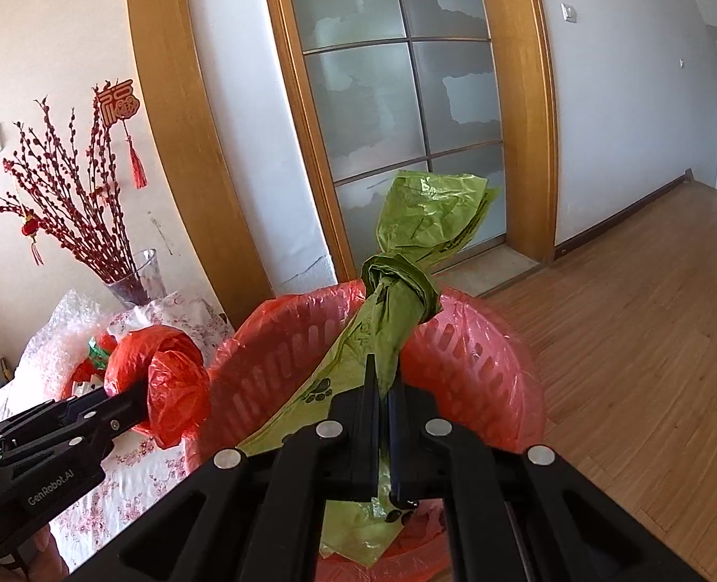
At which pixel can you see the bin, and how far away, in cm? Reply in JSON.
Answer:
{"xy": [470, 356], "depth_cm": 29.2}

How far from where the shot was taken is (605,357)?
0.92 metres

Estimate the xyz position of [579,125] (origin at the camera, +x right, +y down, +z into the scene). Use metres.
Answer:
(0.994, -0.756, 1.103)

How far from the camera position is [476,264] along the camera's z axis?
5.080ft

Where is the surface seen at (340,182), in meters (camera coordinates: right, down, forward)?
(-0.073, -0.410, 1.195)

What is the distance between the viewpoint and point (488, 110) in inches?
48.77

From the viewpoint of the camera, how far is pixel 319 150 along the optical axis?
810 millimetres

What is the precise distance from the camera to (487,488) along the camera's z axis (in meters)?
0.06

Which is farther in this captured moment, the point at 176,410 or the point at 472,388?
the point at 472,388

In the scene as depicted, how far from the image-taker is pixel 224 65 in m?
0.62

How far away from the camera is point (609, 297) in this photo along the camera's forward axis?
1.15 m

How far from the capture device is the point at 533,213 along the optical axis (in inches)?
53.07

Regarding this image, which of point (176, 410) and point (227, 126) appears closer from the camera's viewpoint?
point (176, 410)

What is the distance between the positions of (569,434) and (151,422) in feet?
3.38

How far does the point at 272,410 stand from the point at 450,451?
29.3 cm

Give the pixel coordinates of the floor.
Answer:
(676, 340)

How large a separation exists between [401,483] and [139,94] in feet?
3.00

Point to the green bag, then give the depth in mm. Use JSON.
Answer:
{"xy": [399, 297], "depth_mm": 128}

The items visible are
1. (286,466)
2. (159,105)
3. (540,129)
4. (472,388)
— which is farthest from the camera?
(540,129)

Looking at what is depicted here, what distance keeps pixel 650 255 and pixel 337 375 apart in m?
2.00
